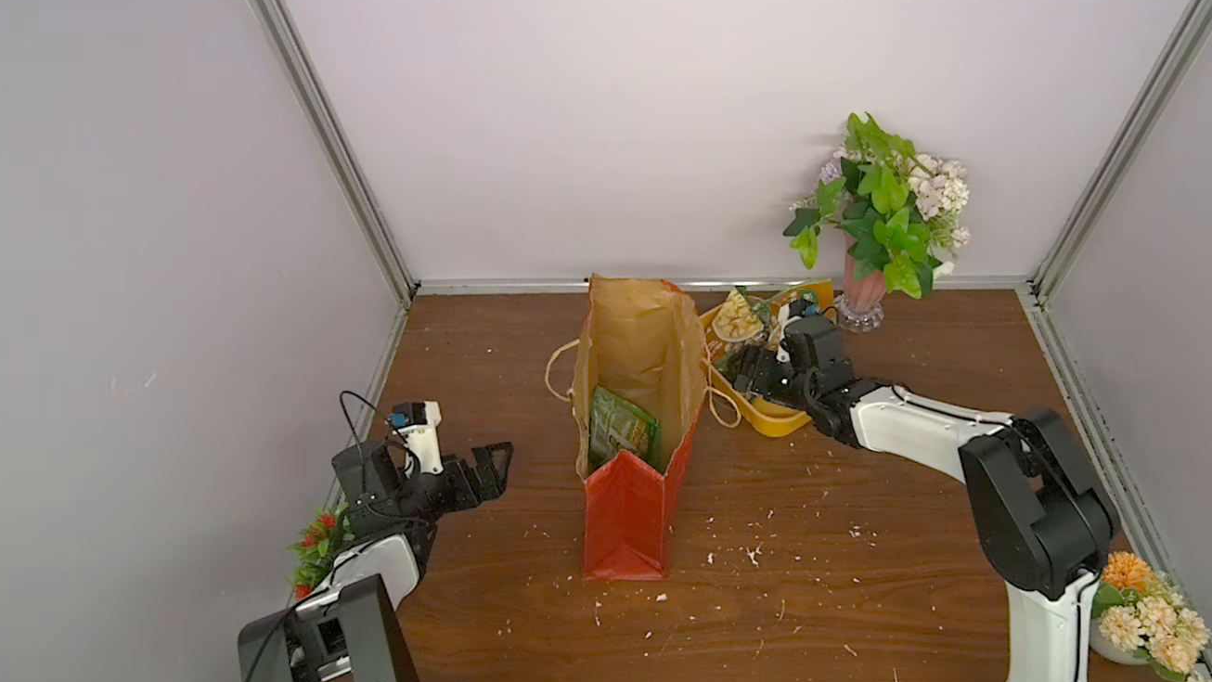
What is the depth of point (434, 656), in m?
0.84
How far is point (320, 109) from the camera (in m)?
0.97
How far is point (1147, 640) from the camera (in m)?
0.72
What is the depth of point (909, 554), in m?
0.92
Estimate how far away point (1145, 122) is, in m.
0.98
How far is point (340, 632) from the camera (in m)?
0.48
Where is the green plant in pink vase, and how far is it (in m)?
(896, 206), 0.903 m
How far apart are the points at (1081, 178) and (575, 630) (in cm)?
103.6
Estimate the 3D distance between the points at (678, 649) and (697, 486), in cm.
22.6
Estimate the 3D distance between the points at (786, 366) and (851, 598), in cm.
31.3
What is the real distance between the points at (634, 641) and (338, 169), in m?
0.82
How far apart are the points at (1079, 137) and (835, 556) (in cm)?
72.4
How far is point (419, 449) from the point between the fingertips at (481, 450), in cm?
11.2
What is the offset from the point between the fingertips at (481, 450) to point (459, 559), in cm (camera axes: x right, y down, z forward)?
-3.4, 15.2, 1.3
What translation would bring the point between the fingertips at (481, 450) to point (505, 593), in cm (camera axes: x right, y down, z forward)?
4.1, 18.3, -3.1
